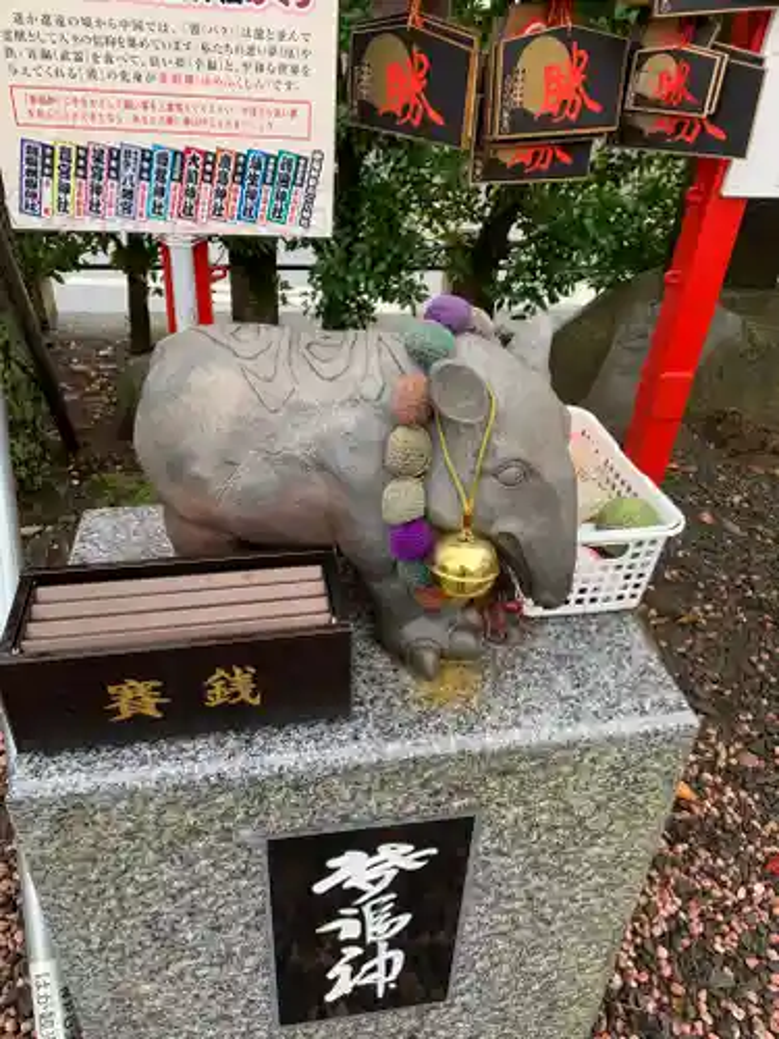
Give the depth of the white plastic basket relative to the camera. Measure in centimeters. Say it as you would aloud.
One hundred fifty-eight centimetres.
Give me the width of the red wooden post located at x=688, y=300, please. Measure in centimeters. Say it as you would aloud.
Eight centimetres.
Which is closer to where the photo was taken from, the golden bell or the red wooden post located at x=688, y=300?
The golden bell.
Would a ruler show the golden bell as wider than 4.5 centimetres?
Yes.
